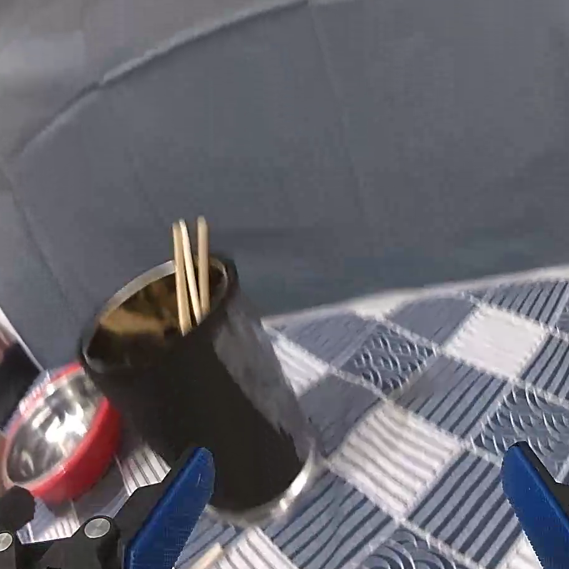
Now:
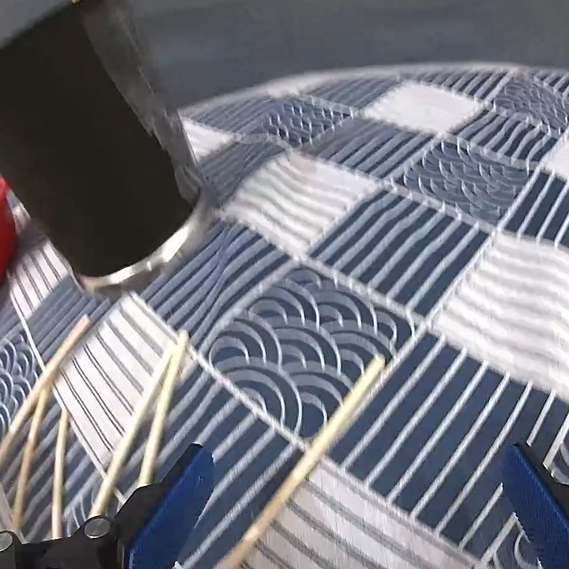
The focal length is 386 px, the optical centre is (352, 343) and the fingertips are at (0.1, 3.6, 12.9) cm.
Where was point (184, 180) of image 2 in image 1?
[300, 445]
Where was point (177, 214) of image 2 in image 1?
[294, 470]
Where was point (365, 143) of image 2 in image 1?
[448, 393]
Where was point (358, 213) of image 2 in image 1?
[445, 477]
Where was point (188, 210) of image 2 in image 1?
[302, 464]
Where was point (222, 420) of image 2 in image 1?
out of view
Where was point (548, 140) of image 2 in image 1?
out of view
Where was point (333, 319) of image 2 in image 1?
out of view
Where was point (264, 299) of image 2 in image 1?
[374, 557]
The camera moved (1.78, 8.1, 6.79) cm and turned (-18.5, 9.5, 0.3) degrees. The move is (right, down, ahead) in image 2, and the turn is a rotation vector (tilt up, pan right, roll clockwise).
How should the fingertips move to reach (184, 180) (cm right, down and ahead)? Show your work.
Match in image 1: (300, 445)
Lens distortion: too large to triangulate
Depth: about 19.3 cm
Right of the camera: about -9.7 cm
Down from the camera: about -9.4 cm
From the fingertips = (right, down, depth) - fingertips = (-9.7, -9.4, 19.3) - (0.1, 3.6, 12.9) = (-9.8, -13.0, 6.4) cm
Between the fingers? no
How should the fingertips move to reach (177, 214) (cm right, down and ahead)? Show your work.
Match in image 1: (294, 470)
Lens distortion: too large to triangulate
Depth: about 19.8 cm
Right of the camera: about -10.1 cm
Down from the camera: about -7.4 cm
From the fingertips = (right, down, depth) - fingertips = (-10.1, -7.4, 19.8) - (0.1, 3.6, 12.9) = (-10.2, -11.0, 6.9) cm
Between the fingers? no
